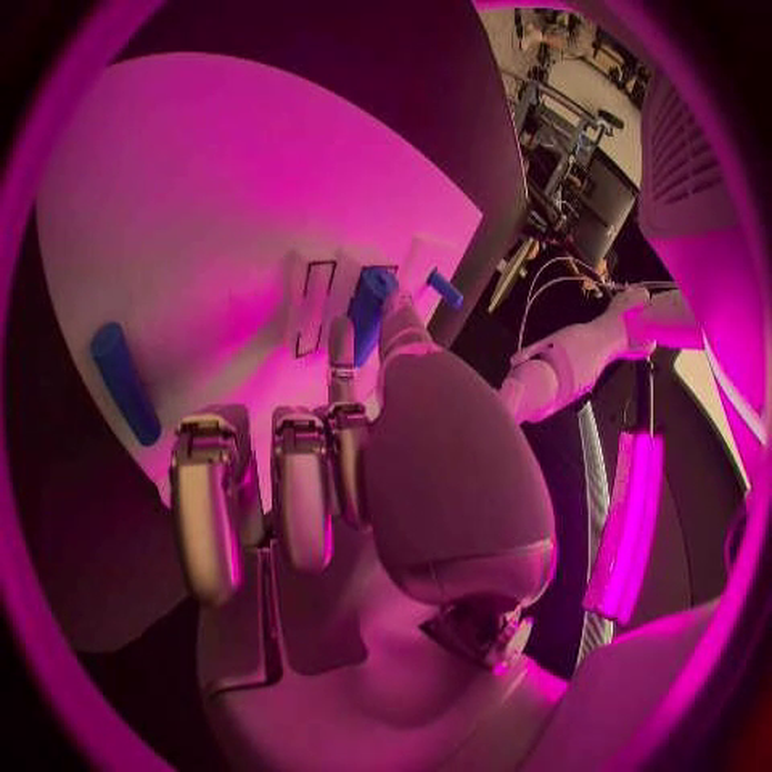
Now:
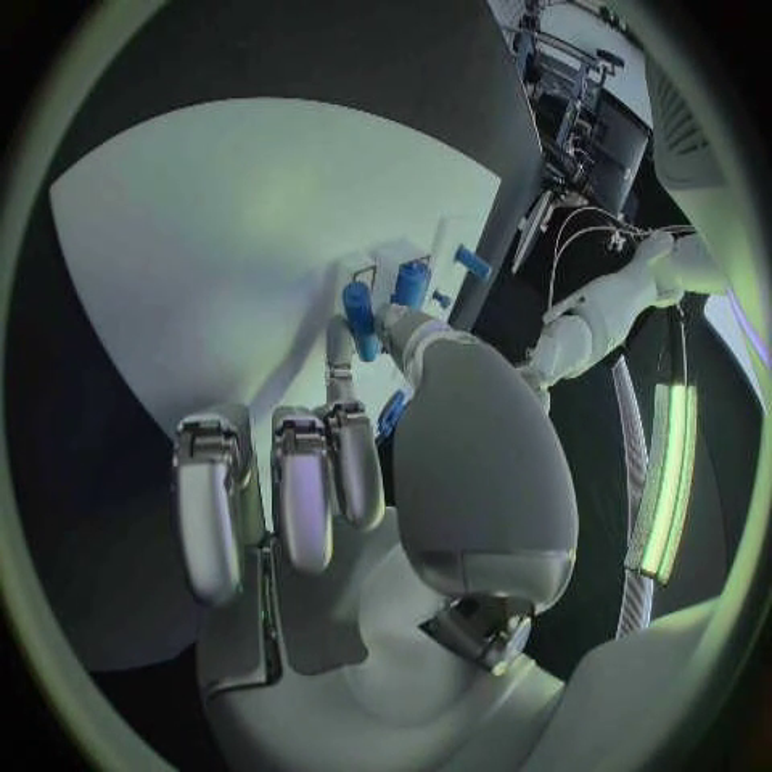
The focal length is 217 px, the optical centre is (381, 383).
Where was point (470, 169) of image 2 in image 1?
[452, 196]
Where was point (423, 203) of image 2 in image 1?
[399, 218]
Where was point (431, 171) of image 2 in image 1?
[411, 187]
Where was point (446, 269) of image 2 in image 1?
[417, 290]
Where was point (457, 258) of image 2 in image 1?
[430, 280]
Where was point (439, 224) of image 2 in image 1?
[414, 244]
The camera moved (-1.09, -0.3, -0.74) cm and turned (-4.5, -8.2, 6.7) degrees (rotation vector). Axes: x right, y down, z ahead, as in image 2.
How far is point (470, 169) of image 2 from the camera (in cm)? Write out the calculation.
Match in image 1: (452, 196)
Lens distortion: too large to triangulate
Estimated depth ≈ 16.1 cm
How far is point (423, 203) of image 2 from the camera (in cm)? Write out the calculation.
Match in image 1: (399, 218)
Lens distortion: too large to triangulate
Estimated depth ≈ 14.3 cm
